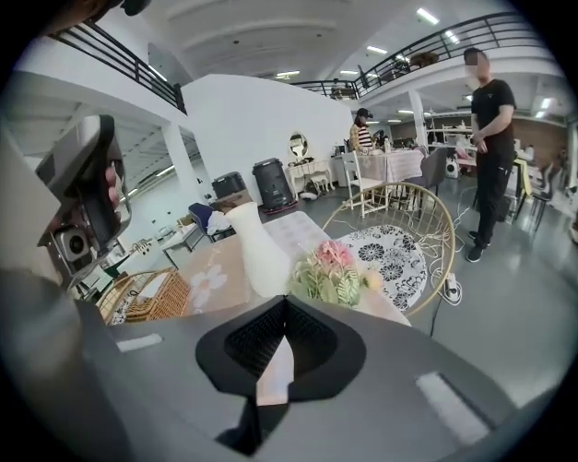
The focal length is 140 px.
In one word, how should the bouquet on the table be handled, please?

Gently

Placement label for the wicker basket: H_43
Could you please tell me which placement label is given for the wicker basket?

The placement label for the wicker basket is H_43.

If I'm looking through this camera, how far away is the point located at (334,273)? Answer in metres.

0.20m.

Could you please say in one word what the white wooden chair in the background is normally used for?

Sitting

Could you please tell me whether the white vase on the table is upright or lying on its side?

The white vase is standing upright.

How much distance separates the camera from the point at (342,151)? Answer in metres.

2.78m.

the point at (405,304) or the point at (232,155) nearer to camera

The point at (405,304).

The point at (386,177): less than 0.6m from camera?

No.

